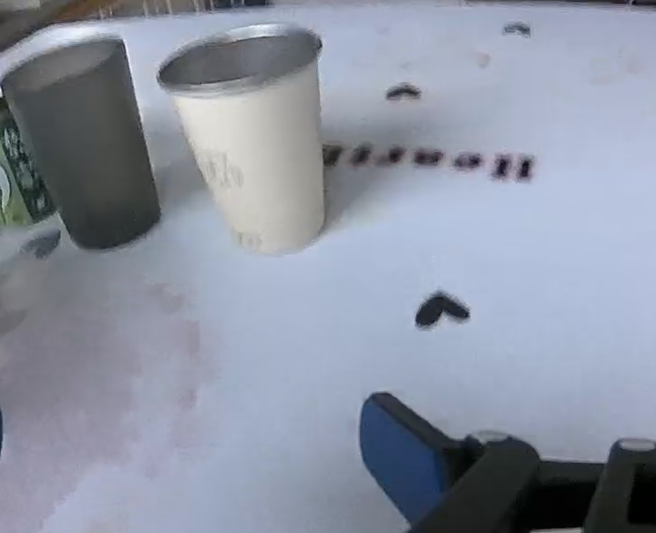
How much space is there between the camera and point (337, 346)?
0.285 m

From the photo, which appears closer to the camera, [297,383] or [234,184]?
[297,383]

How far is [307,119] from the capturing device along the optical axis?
0.309 meters

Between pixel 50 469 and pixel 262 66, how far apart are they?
0.711 ft

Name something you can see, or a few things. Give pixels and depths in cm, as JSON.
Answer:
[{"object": "table", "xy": [583, 333], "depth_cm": 27.0}]

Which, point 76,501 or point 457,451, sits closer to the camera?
point 457,451

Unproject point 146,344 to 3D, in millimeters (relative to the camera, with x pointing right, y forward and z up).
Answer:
(-82, 300, -36)

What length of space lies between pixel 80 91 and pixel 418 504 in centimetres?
27.7

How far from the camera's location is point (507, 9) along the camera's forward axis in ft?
2.007

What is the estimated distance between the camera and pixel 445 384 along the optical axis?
0.260 meters

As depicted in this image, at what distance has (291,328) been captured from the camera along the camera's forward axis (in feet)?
0.979

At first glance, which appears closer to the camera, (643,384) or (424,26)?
(643,384)

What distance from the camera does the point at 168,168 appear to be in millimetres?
441

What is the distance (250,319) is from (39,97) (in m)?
0.151

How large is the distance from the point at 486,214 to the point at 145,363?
7.33 inches

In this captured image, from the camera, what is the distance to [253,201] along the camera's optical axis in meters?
0.321

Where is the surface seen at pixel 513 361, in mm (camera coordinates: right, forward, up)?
(75, 264, -38)

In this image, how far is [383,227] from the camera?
0.351 m
